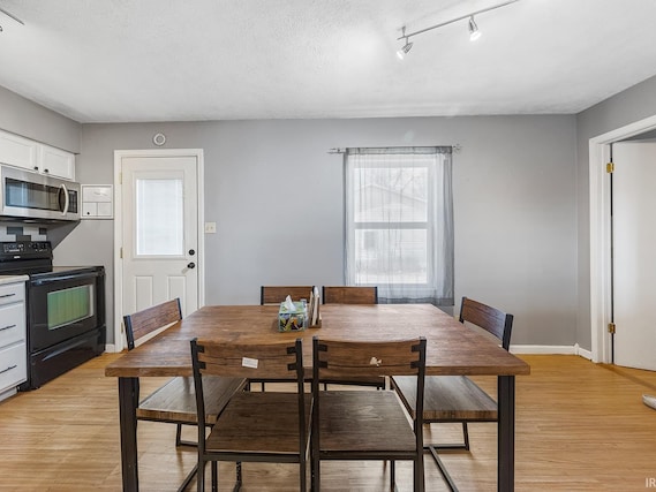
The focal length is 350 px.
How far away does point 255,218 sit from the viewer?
3.66 meters

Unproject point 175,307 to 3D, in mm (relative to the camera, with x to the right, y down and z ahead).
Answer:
(-899, 360, 2043)

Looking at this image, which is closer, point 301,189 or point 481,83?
point 481,83

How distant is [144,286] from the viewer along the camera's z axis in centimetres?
364

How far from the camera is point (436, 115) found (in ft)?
12.0

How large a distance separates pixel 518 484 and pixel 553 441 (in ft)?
1.77

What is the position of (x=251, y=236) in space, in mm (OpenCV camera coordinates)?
(-801, -96, 3661)

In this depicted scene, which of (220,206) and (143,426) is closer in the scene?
(143,426)

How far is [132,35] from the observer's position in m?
2.12

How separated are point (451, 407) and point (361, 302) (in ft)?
3.45

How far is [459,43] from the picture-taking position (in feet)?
7.62

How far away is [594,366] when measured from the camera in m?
3.34

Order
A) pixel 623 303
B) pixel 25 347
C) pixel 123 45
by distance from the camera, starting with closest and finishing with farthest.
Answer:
pixel 123 45 → pixel 25 347 → pixel 623 303

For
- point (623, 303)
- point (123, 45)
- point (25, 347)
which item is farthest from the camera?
point (623, 303)

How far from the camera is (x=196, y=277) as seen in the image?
364 centimetres

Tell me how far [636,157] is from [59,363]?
542cm

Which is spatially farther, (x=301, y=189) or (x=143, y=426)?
(x=301, y=189)

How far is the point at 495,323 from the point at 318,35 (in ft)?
6.36

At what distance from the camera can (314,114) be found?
353 cm

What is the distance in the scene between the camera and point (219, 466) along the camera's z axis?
1904 millimetres

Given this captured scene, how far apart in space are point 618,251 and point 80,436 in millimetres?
4525

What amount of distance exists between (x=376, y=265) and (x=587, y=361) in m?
2.18

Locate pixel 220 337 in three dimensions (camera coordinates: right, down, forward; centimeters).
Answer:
(-50, 42, 162)
